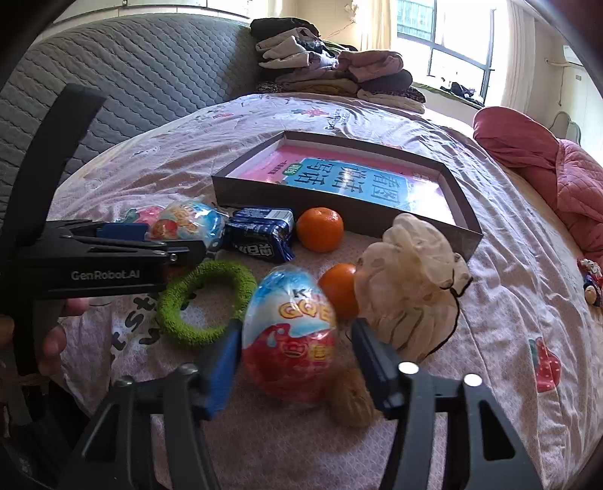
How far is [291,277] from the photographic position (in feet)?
0.39

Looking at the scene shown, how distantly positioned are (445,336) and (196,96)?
1.14 m

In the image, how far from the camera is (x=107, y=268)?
0.254ft

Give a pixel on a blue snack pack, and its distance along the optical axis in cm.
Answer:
(260, 234), 17.3 cm

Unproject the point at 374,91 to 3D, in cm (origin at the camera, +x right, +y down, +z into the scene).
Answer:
(40.0, -92.5, 93.9)

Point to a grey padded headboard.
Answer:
(132,75)

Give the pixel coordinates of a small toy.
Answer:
(592, 283)

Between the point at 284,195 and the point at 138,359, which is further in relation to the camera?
the point at 284,195

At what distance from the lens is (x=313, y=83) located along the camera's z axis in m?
1.03

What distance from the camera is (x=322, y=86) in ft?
3.36

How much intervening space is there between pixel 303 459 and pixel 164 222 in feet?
0.60

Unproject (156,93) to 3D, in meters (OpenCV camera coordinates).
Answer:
(-0.531, -0.632, 0.555)

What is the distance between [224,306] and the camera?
161 millimetres

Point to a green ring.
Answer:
(205,302)

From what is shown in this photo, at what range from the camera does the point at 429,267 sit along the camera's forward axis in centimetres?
12.1

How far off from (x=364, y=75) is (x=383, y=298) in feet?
4.20

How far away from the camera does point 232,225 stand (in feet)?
0.58

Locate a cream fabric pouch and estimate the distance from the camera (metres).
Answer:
(411, 290), 0.122 metres

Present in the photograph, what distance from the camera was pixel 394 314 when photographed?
0.12 m

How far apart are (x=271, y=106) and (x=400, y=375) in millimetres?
819

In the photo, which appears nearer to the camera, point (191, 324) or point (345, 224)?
point (191, 324)

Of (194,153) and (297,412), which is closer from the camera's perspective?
(297,412)

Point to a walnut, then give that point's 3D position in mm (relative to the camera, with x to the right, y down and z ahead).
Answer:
[351,400], at (26, 69, 101)
